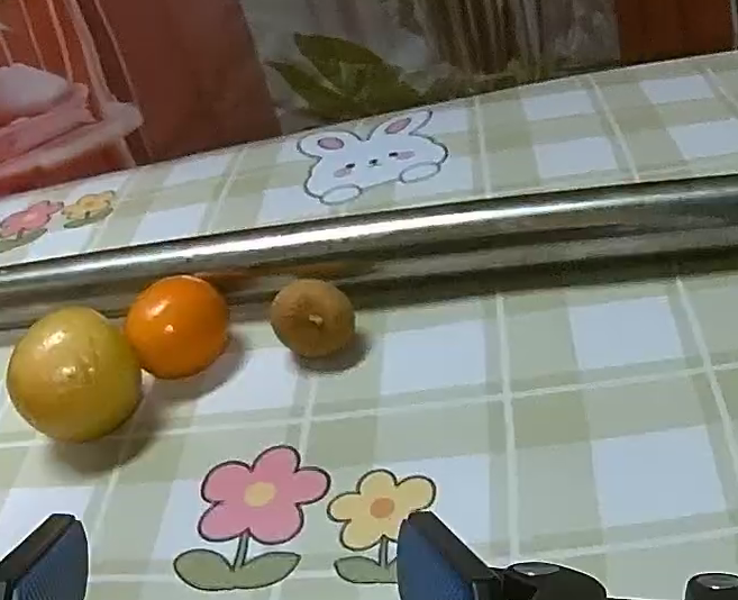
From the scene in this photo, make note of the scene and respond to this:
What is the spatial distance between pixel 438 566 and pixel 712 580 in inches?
1.49

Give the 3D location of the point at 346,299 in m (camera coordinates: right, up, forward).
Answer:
(-0.008, 0.000, 0.285)

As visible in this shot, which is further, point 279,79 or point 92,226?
point 279,79

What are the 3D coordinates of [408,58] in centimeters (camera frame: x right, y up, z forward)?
(3.3, 18.5, 63.1)

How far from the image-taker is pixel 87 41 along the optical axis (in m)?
0.615

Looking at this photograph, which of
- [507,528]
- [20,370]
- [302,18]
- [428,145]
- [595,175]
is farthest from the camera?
[302,18]

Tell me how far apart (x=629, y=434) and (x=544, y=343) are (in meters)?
0.050

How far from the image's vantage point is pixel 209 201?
16.16 inches

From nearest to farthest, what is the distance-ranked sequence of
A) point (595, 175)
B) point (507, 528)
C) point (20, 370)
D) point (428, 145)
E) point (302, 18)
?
point (507, 528) → point (20, 370) → point (595, 175) → point (428, 145) → point (302, 18)

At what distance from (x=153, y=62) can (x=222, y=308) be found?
40.2 centimetres

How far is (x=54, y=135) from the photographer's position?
2.164 feet

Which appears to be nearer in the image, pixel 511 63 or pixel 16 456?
pixel 16 456

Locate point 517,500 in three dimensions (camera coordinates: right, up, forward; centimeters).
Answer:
(4.2, -5.4, 22.4)

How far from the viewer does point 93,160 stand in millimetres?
676

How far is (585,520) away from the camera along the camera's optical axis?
0.213m

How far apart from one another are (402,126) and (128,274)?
0.175 metres

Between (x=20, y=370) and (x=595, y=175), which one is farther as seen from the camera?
(x=595, y=175)

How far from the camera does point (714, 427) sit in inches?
8.90

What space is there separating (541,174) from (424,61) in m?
0.302

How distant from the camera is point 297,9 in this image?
1.991 ft

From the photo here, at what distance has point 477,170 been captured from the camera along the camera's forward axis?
373mm

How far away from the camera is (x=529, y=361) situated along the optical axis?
0.875 ft

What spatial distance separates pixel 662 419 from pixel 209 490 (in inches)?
5.45
